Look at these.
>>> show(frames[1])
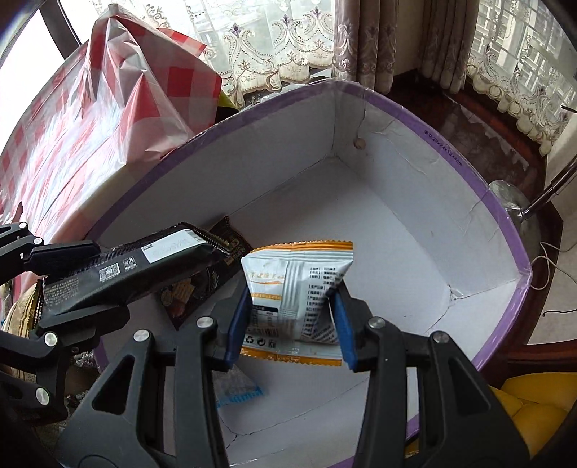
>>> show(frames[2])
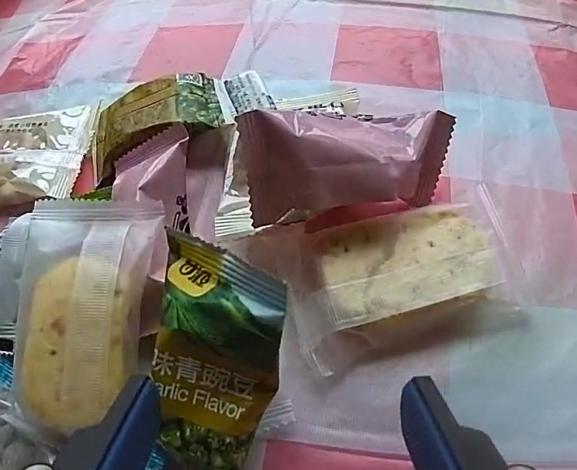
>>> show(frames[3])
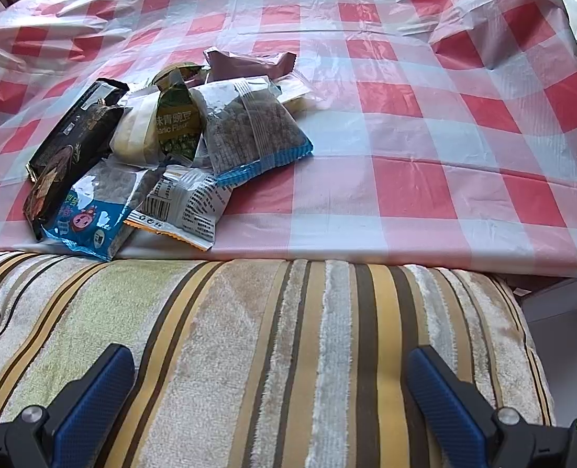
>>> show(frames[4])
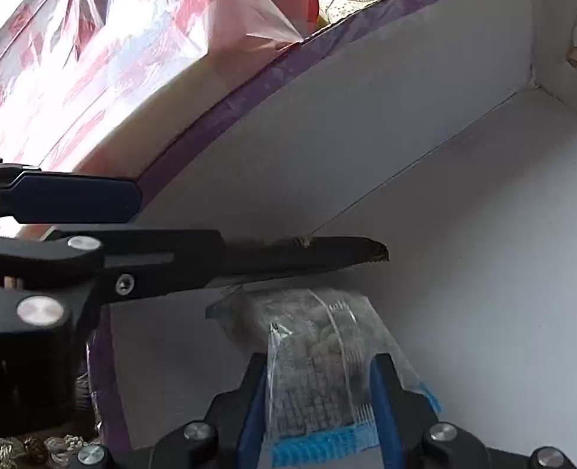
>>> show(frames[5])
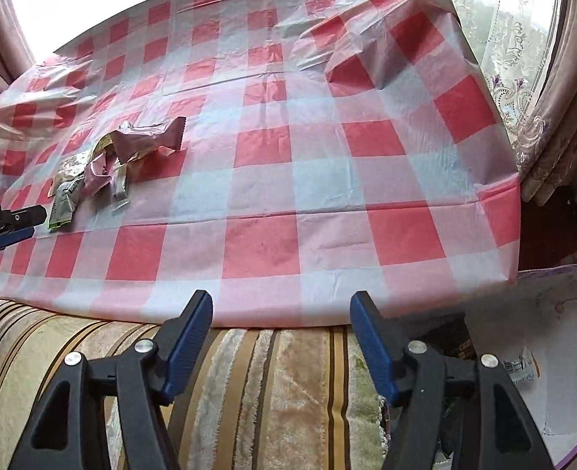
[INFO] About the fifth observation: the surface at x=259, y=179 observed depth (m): 0.230
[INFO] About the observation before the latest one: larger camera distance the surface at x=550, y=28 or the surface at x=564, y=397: surface at x=550, y=28
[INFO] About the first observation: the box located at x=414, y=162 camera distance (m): 0.171
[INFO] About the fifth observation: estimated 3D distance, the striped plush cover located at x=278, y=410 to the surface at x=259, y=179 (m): 0.183
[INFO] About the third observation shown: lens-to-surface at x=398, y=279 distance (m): 0.143
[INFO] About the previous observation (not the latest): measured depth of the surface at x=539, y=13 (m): 0.151
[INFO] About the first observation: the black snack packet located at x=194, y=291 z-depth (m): 0.212
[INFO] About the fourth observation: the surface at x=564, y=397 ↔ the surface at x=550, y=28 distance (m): 0.214
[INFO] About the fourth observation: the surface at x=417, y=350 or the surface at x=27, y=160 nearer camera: surface at x=417, y=350
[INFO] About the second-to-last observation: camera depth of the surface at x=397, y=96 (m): 0.197
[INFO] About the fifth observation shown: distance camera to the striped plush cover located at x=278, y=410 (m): 0.106
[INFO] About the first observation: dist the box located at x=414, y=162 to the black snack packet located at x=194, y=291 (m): 0.251
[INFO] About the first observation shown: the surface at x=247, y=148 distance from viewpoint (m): 0.200
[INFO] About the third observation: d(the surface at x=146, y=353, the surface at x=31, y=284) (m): 0.100
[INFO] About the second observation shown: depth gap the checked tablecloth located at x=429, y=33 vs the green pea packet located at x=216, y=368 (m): 0.122
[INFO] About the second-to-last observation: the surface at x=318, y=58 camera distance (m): 0.167
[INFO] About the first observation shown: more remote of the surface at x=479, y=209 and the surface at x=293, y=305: surface at x=479, y=209
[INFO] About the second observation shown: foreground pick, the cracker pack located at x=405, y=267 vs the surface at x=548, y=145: cracker pack located at x=405, y=267
